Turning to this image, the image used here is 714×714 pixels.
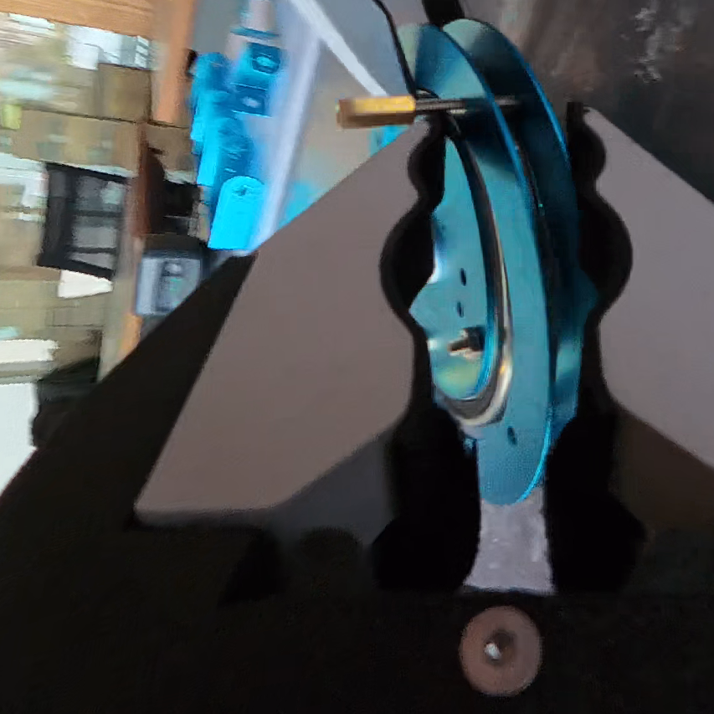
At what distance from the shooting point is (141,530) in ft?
0.24

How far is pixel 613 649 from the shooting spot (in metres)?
0.05

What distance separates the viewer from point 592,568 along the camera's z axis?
0.17m

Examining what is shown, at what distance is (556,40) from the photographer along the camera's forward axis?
0.17 metres

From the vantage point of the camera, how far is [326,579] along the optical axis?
2.59 inches

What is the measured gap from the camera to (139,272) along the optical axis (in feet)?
2.35

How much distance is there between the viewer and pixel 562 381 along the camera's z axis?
134mm

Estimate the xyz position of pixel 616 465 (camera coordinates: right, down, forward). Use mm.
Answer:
(29, 11, 74)

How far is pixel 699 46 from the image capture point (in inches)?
4.70

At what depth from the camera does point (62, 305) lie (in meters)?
5.46
